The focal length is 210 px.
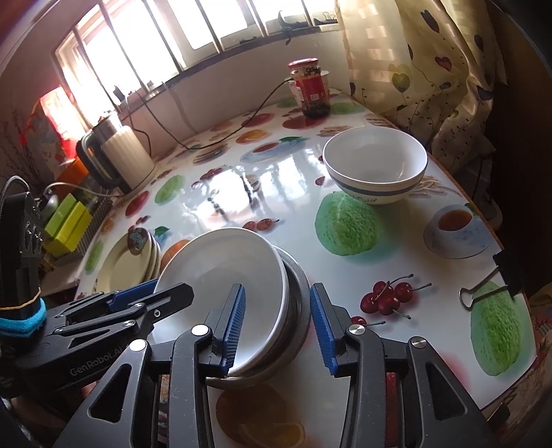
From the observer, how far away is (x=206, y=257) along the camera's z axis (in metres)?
0.166

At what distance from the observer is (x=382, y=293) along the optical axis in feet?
0.526

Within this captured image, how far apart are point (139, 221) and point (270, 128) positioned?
0.354 metres

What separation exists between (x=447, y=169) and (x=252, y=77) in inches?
23.52

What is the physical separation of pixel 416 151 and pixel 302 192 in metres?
0.152

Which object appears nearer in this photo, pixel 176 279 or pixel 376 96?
pixel 176 279

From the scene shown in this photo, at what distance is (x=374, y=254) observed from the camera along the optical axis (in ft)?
0.610

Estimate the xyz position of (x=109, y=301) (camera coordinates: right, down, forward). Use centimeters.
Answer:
(-13.7, 5.5, 12.9)

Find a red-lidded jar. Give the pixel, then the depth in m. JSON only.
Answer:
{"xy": [312, 88], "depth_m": 0.356}

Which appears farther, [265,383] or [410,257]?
[410,257]

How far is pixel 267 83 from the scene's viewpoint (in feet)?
1.722

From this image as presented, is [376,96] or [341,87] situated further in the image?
[341,87]

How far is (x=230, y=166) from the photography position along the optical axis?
37.9 cm

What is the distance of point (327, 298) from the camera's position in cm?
9.7

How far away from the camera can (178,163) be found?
501mm

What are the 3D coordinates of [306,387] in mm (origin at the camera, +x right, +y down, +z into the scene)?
(24, 120, 133)

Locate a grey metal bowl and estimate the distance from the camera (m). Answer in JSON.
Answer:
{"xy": [296, 303], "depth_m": 0.137}

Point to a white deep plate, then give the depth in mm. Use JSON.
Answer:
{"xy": [224, 269], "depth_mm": 161}

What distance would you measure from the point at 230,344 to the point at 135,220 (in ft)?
1.429

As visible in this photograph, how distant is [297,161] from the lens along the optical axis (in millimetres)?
320

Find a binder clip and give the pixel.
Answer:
[508, 272]

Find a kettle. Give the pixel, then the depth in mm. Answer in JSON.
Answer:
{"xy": [121, 159], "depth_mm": 419}
